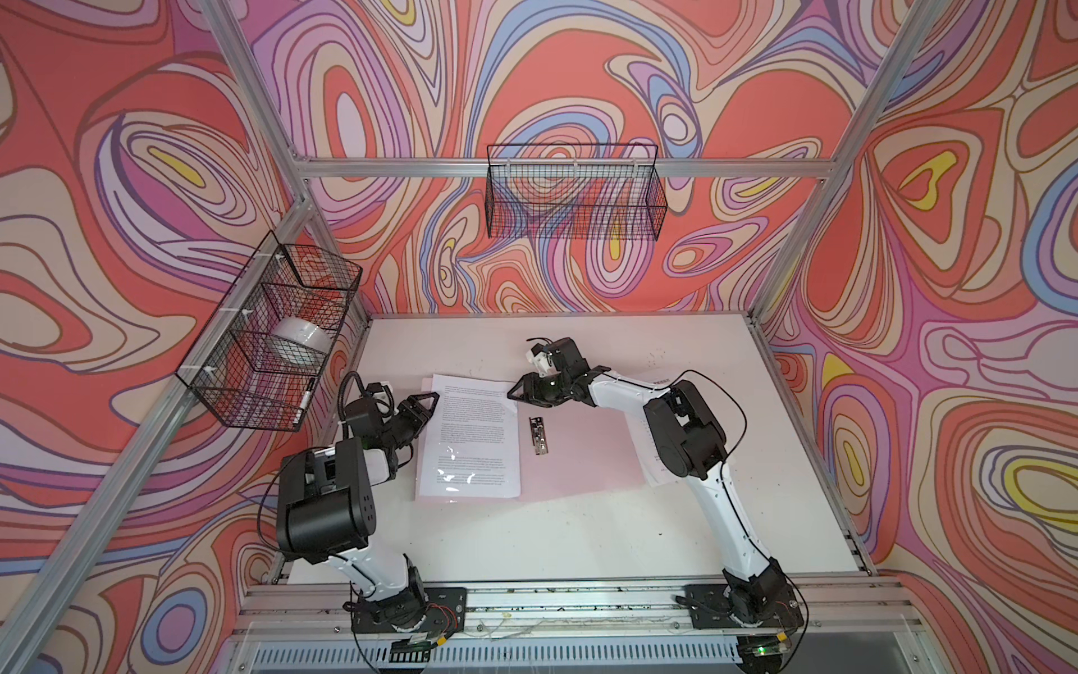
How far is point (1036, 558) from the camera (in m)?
0.557
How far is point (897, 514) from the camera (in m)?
0.779
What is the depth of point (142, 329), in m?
0.576
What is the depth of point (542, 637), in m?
0.724
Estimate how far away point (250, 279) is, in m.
0.761
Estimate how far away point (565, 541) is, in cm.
83.9
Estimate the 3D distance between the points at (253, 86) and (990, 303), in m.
1.302
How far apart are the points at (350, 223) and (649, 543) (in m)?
1.021
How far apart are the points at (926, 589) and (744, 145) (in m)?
0.935
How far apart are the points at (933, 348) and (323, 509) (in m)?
0.970
